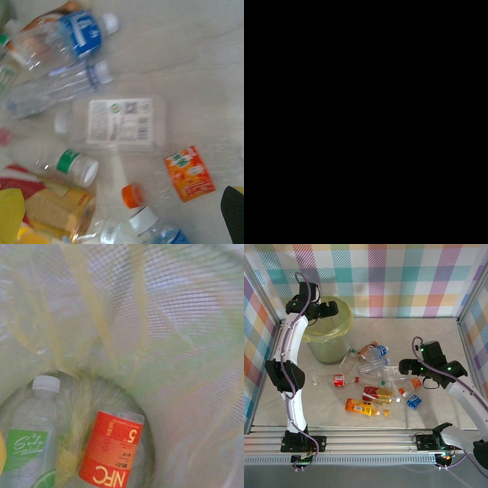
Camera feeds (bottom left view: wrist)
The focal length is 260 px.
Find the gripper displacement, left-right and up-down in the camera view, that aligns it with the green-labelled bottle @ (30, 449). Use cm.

left 10.5, down 14.1

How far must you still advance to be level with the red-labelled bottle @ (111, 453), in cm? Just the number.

13.6

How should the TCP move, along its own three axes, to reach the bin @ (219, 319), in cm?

right 5.2, up 2.0, forward 7.6

